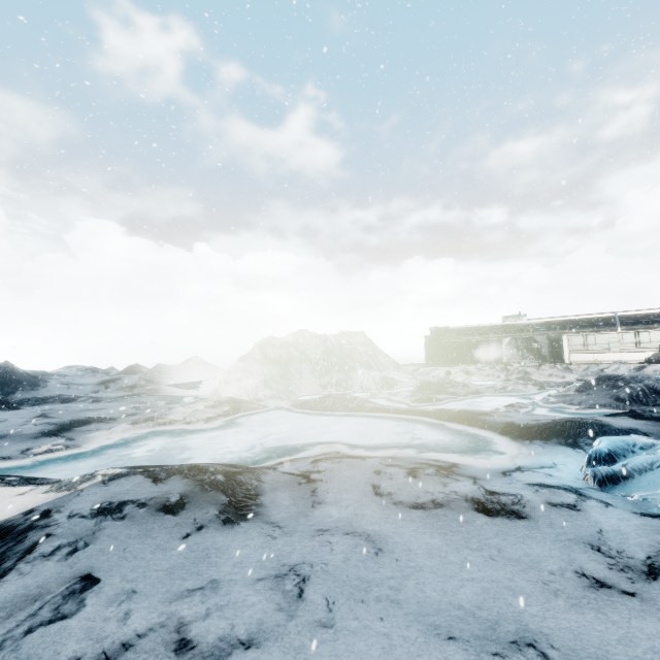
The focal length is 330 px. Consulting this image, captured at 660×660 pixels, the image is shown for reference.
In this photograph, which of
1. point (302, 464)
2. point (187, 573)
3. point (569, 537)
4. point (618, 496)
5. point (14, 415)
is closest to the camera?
point (187, 573)

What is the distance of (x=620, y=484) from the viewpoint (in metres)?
7.28

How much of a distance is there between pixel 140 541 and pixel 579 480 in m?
9.58

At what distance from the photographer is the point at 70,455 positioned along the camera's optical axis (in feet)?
43.8

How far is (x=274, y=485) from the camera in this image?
870cm

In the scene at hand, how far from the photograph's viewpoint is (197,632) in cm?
396

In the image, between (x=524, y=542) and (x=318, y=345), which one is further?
(x=318, y=345)

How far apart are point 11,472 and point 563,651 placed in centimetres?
1634

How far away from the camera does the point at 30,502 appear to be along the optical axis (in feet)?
23.9

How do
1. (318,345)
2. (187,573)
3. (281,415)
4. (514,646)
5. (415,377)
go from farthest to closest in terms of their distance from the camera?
(318,345) → (415,377) → (281,415) → (187,573) → (514,646)

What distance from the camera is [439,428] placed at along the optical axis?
578 inches

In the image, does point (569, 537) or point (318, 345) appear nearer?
point (569, 537)

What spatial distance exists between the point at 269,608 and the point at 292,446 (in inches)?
360

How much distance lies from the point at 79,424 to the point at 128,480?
489 inches

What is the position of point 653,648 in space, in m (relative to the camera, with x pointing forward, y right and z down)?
(3.64, 3.56, 3.51)

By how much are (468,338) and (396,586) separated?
119 ft

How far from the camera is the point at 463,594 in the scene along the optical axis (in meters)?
4.53

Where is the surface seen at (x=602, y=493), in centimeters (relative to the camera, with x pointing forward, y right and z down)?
(704, 582, 349)

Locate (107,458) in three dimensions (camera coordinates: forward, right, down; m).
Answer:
(13.21, -8.90, 5.14)

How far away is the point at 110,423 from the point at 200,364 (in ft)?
131

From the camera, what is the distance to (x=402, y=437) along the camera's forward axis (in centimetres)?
1397

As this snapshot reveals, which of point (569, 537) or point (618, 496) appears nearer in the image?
point (569, 537)

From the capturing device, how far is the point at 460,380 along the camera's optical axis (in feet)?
101
